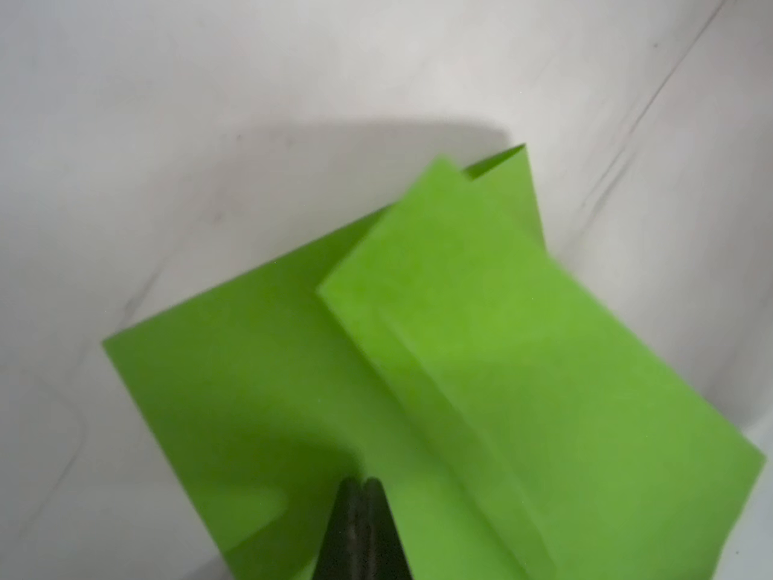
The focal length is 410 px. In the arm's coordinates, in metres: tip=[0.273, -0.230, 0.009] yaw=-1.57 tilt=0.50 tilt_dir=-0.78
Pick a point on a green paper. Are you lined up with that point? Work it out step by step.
Green paper: pixel (272, 412)
Where the gripper would land: (352, 499)
Gap right in the image ≈ -0.019 m
Gap up in the image ≈ 0.024 m
Image right, in the arm's axes = (cos(yaw), sin(yaw)) = (cos(-1.57), sin(-1.57)) = (0.001, -1.000)
Image up, in the arm's axes = (-sin(yaw), cos(yaw)) = (1.000, 0.001)
Move = gap right × image right + gap up × image up = -0.019 × (0.001, -1.000) + 0.024 × (1.000, 0.001) = (0.024, 0.019) m
New position = tip + move = (0.273, -0.230) + (0.024, 0.019) = (0.297, -0.211) m
Distance to move = √(0.024² + 0.019²) = 0.031 m
Lined up (within 0.02 m)? 0.031 ≥ 0.02, so no
